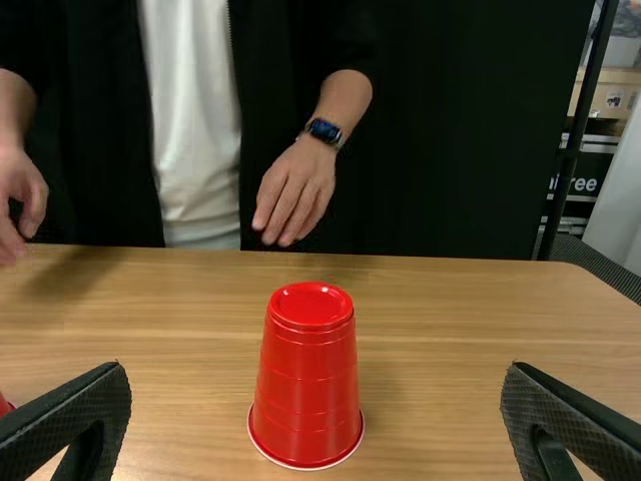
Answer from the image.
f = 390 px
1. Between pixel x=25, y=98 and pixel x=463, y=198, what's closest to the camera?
Pixel x=25, y=98.
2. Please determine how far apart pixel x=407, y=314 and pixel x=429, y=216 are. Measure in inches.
About 20.3 inches.
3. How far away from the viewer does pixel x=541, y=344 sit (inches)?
About 17.1 inches.
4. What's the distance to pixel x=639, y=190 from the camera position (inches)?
About 67.5 inches.
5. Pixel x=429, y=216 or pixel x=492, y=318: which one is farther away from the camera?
Pixel x=429, y=216.
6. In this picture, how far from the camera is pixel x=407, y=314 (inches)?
About 18.9 inches.
